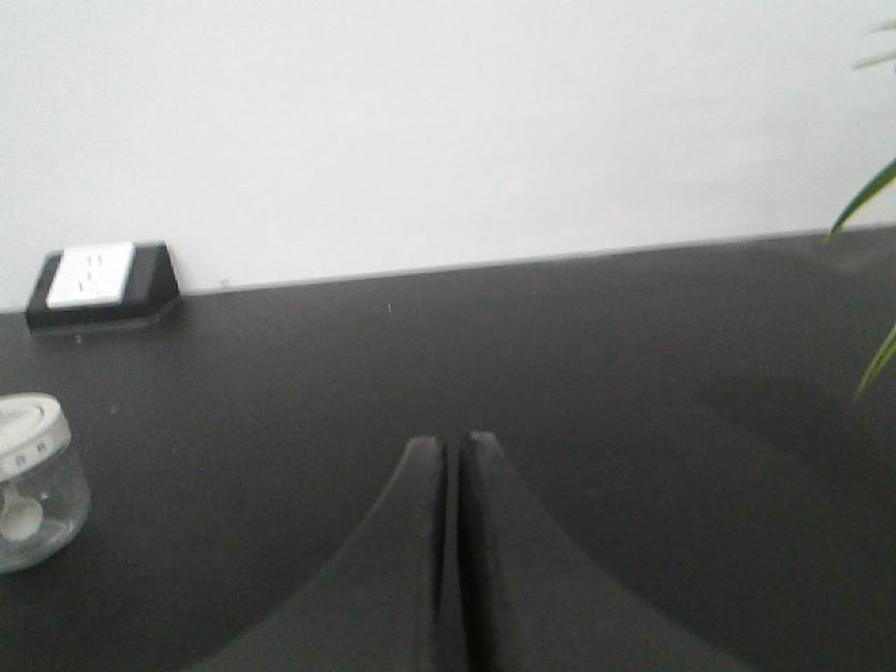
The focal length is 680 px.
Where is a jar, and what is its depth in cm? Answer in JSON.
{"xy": [45, 490], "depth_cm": 39.8}
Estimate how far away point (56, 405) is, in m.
0.42
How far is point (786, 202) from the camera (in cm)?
85.3
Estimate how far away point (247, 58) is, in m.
0.77
